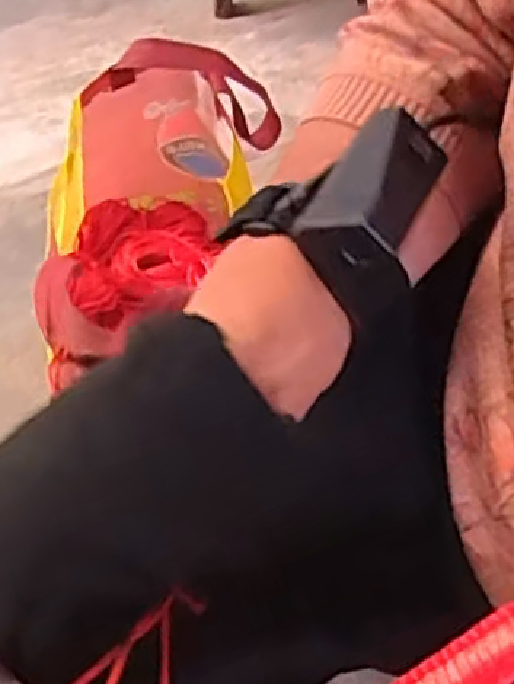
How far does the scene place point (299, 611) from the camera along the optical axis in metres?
0.40

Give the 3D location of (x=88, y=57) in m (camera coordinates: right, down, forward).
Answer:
(-0.219, -0.369, 1.207)

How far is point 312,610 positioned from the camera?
1.329 ft

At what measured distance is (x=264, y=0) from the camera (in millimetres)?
1238

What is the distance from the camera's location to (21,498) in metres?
0.28

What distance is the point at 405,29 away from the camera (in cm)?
38.1

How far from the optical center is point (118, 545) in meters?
0.31

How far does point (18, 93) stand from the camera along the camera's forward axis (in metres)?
1.19

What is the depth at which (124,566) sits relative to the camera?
32.1 cm

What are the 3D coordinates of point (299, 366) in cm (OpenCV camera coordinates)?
(1.5, 0.8, 33.0)

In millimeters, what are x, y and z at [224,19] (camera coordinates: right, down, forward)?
(-42, -423, 1222)

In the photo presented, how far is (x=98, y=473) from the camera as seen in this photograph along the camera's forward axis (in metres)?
0.29
